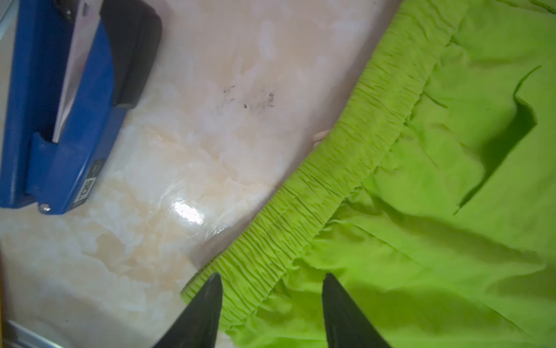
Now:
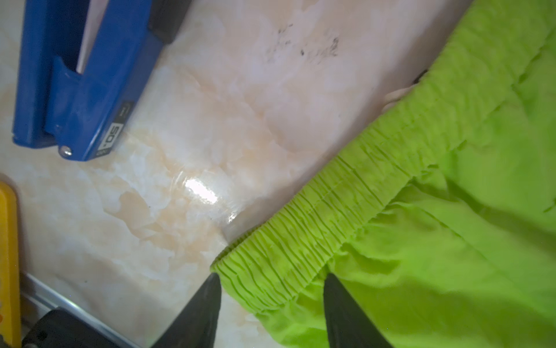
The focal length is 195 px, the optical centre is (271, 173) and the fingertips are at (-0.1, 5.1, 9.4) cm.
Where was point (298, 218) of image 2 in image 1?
[254, 241]
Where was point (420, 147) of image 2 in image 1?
[344, 174]
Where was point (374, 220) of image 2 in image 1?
[317, 237]
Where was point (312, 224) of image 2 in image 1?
[266, 245]
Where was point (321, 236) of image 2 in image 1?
[274, 255]
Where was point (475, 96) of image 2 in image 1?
[376, 134]
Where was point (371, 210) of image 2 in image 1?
[313, 229]
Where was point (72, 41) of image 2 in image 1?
[48, 117]
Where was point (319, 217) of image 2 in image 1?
[271, 239]
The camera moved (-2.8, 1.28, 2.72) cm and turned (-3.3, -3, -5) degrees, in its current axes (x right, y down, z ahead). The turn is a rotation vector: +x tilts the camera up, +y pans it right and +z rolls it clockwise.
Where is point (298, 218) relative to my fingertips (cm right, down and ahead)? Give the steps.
Match in image 1: (254, 241)
Lens distortion: small
Corrected for the turn = (254, 241) rotated by (3.3, 3, 5) degrees = (259, 227)
Parallax in x = 259 - 298 = -39 px
Pixels from centre = 259 - 271 = -12 px
Depth = (focal length × move right - pixels from centre × move ahead) / parallax = (195 × (-2.8) - (-12) × 2.72) / (-39) = (-546 - (-32.64)) / (-39) = -513.36 / (-39) = 13.2 cm
Right of the camera ≈ 1.9 cm
Down from the camera ≈ 2.8 cm
Offset = (right, down, depth) - fingertips = (1.9, 2.8, 13.2) - (-0.1, 5.1, 9.4) = (2.0, -2.3, 3.8) cm
Would the fingertips close on that exact spot? no
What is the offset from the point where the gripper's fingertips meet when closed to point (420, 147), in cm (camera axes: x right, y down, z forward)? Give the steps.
Match in image 1: (344, 174)
Lens distortion: small
Corrected for the turn = (344, 174) rotated by (3.3, 3, 5) degrees = (356, 170)
Parallax in x = 356 - 420 = -64 px
Pixels from centre = 356 - 271 = 85 px
Depth = (focal length × move right - pixels from centre × move ahead) / parallax = (195 × (-2.8) - 85 × 2.72) / (-64) = (-546 - 231.2) / (-64) = -777.2 / (-64) = 12.1 cm
Right of the camera = (x - centre x) × depth / focal length = (420 - 271) × 12.1 / 195 = 9.2 cm
Down from the camera = (y - centre y) × depth / focal length = (147 - 173) × 12.1 / 195 = -1.6 cm
Offset = (right, down, depth) - fingertips = (9.2, -1.6, 12.1) - (-0.1, 5.1, 9.4) = (9.3, -6.7, 2.7) cm
Would the fingertips close on that exact spot? no
